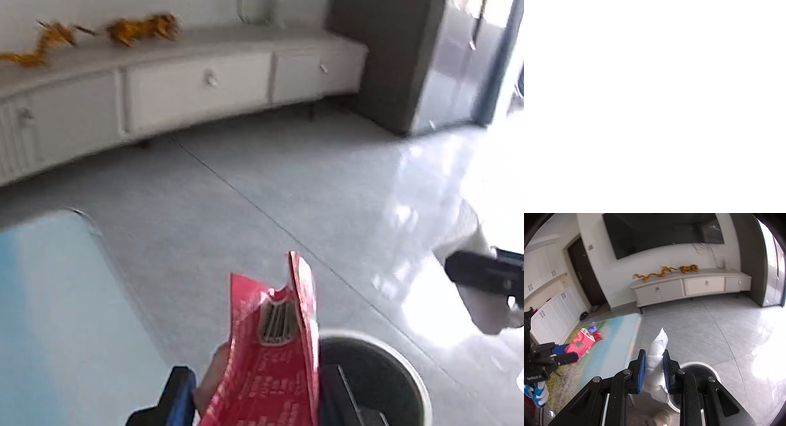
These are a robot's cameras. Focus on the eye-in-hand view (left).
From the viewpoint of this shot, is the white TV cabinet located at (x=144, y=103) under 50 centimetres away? no
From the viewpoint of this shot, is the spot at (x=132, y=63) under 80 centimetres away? no
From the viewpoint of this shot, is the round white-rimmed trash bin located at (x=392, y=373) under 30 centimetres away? no
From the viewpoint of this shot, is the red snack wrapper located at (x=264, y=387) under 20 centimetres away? yes
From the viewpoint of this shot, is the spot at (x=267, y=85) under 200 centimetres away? yes
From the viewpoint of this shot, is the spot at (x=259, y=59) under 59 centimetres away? no
